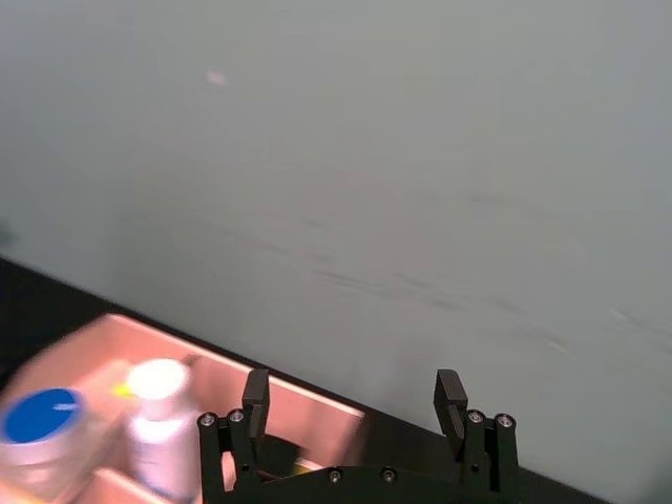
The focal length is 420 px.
### What's the range from the camera to the cleanser located at column 159, row 420 in m? Use a full sentence.
From the viewpoint of this photo, the cleanser located at column 159, row 420 is 0.271 m away.

### Tell me if point column 110, row 381 is beyond 0.8 m from the camera.
no

### depth check: point column 272, row 55 beyond point column 226, row 198?
no

### Give me the range from the camera to point column 148, row 18. In m, please. Use a full sentence.
From where the picture was taken, point column 148, row 18 is about 0.464 m away.

### Looking at this photo, what's the depth of point column 57, row 399 in m? Use a full sentence.
Point column 57, row 399 sits 0.303 m from the camera.

### I need to know: is point column 380, row 245 nearer the camera than point column 621, row 256 is?
no

### For the log: distance between the cleanser located at column 159, row 420 and point column 621, row 256 in m? Use a full sentence.
The distance of the cleanser located at column 159, row 420 from point column 621, row 256 is about 0.395 m.

